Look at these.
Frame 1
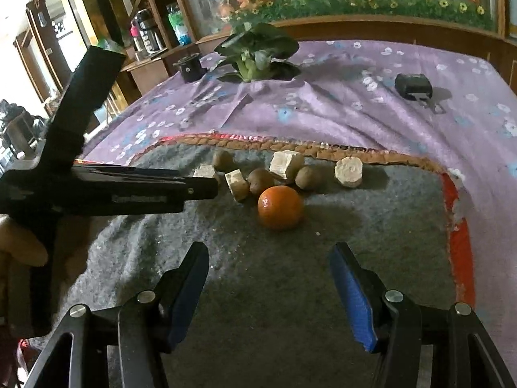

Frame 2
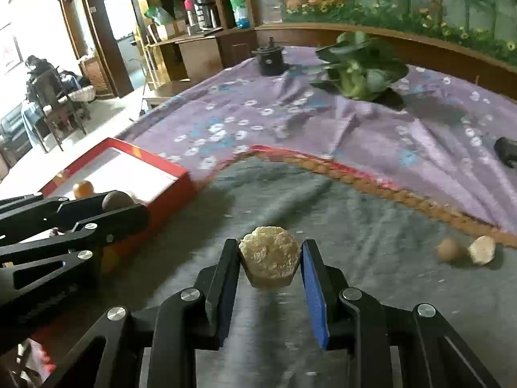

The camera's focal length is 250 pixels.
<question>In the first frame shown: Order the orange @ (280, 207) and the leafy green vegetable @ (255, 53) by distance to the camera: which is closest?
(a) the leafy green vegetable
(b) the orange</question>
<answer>(b) the orange</answer>
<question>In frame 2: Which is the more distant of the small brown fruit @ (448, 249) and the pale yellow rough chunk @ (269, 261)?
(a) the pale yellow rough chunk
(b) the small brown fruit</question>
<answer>(b) the small brown fruit</answer>
